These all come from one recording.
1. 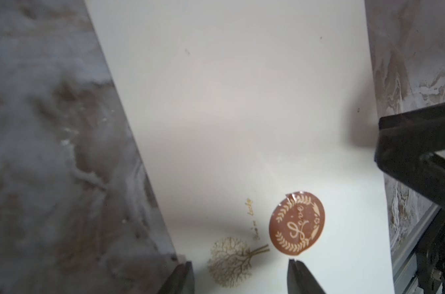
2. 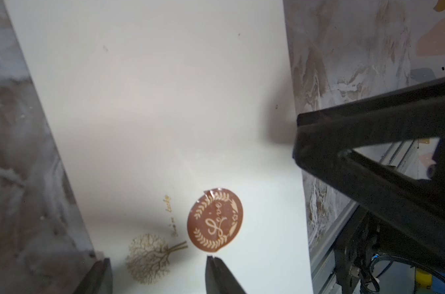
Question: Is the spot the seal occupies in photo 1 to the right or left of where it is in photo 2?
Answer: right

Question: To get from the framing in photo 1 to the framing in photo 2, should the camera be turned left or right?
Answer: right

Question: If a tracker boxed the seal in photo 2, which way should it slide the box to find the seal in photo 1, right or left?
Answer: right

